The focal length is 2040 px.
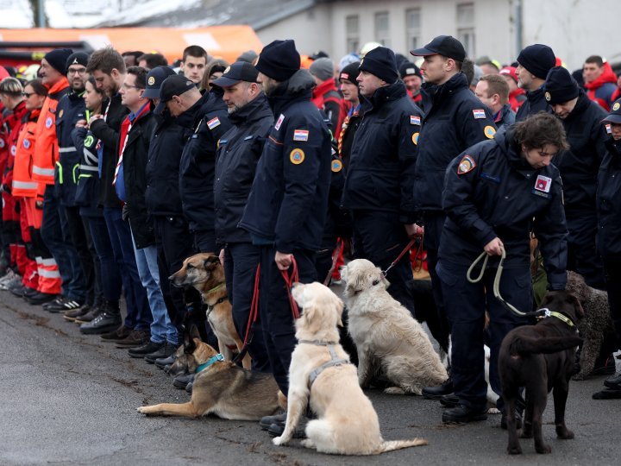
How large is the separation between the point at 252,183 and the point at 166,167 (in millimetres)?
2979

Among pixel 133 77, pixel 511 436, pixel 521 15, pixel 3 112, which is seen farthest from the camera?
pixel 521 15

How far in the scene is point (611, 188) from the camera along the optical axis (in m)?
15.3

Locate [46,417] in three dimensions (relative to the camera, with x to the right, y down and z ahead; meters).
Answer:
(-1.85, 1.29, 14.27)

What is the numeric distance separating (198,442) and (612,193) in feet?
13.3

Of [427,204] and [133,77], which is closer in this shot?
[427,204]

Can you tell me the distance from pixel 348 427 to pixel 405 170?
4.27 meters

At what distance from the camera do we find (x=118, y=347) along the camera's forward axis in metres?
19.0

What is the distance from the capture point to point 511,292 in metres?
13.3

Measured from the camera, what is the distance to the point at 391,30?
207ft

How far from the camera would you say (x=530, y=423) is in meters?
12.6

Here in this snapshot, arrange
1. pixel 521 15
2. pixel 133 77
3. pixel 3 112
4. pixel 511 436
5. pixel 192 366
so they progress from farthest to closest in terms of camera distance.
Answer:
pixel 521 15
pixel 3 112
pixel 133 77
pixel 192 366
pixel 511 436

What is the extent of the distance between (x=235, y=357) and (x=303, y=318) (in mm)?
2240

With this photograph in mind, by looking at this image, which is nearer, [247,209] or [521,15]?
[247,209]

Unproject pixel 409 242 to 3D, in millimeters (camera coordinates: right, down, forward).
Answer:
(785, 79, 16206)

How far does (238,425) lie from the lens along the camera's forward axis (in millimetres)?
13975

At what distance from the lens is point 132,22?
2866 inches

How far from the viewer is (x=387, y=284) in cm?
1551

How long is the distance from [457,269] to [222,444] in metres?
1.99

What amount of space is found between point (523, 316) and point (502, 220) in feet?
2.08

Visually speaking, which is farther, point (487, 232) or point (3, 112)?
point (3, 112)

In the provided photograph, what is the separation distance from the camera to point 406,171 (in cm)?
1589

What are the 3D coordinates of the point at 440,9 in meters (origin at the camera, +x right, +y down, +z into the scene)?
(3.76, -6.48, 59.04)
